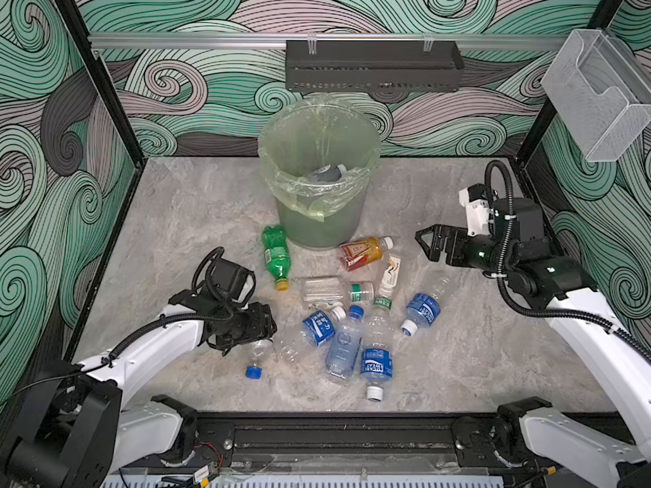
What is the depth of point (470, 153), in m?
1.27
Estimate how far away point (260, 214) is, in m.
1.10
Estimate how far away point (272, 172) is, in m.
0.82
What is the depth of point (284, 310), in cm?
92.5
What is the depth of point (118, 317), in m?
0.93
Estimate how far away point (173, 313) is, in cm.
58.7
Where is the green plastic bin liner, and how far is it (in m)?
(316, 149), 1.038 m
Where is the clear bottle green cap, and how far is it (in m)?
(318, 291), 0.947 m
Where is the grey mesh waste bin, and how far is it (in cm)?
(317, 153), 104.4 cm
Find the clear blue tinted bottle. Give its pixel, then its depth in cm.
(344, 348), 81.4 cm
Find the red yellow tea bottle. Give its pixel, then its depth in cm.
(355, 255), 95.6 cm
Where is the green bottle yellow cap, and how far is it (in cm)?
(278, 260), 94.6 cm
